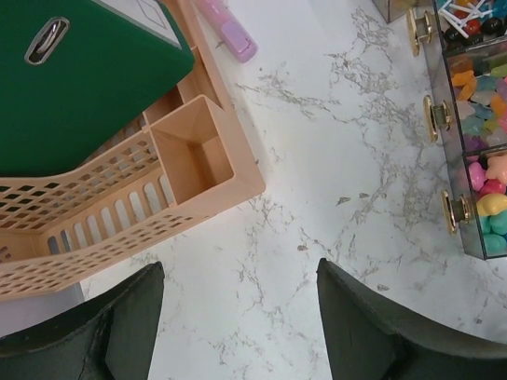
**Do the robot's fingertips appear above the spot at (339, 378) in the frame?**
Yes.

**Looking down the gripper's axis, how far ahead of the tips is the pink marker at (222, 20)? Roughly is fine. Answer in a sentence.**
Depth-wise, along the approach, the pink marker at (222, 20) lies in front of the fingers by 35 cm.

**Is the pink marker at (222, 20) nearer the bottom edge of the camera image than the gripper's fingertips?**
No.

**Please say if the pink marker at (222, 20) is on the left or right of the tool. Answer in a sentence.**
The pink marker at (222, 20) lies to the gripper's left.

